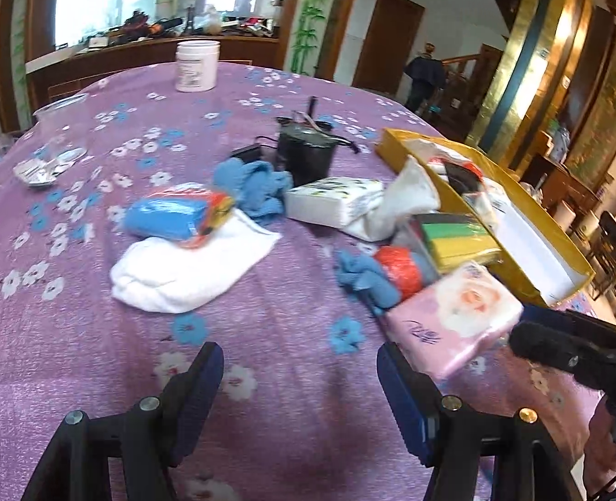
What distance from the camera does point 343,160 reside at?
342 mm

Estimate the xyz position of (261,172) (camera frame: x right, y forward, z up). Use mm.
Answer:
(-34, 204, 58)

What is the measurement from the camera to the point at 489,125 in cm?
175.1

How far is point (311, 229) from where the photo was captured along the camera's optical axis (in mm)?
228

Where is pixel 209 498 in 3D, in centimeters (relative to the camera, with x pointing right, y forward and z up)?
(-4.5, 8.5, -11.2)

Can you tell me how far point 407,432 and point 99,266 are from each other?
0.678 feet

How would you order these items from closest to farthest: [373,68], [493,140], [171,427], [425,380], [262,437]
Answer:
1. [171,427]
2. [425,380]
3. [262,437]
4. [493,140]
5. [373,68]

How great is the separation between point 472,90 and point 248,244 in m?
3.924

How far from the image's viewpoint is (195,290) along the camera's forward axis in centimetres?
15.3

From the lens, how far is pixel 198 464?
3.81 inches

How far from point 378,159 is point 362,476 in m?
0.365

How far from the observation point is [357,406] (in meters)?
0.135

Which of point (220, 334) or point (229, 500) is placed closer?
point (229, 500)

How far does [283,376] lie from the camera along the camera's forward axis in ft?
0.466

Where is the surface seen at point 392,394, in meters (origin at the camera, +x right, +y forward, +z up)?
(0.031, 0.089, -0.051)

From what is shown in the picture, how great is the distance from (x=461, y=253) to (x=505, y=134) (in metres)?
2.205

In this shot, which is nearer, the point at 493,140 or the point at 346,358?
the point at 346,358

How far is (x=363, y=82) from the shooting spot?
14.253 ft

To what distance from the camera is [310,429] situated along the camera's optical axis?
4.83 inches

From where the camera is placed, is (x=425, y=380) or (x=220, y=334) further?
(x=220, y=334)

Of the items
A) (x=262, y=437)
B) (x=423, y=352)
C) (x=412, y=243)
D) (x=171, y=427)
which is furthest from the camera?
(x=412, y=243)

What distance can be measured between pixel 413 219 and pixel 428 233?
0.017 m

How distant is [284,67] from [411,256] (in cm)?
141.0
